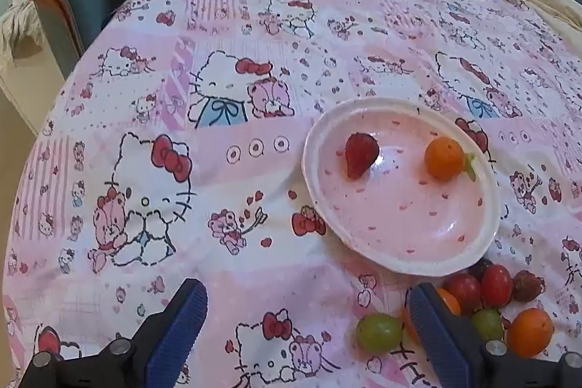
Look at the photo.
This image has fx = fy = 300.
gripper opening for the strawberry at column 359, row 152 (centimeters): 3
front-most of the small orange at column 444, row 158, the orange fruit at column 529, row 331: orange fruit
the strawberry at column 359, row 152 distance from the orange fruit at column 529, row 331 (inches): 9
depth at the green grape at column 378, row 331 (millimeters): 194
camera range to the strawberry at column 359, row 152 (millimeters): 270
